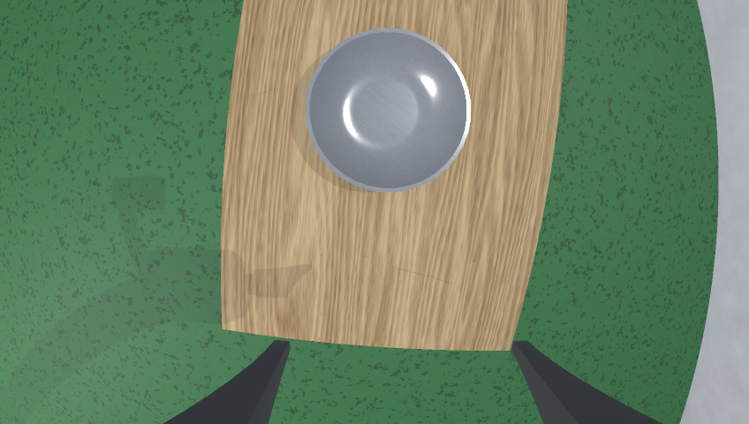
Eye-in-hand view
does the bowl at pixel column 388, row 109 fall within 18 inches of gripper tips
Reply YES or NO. YES
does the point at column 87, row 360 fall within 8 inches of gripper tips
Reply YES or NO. NO
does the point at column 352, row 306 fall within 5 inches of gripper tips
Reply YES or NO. NO
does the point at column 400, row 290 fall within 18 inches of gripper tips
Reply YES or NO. YES
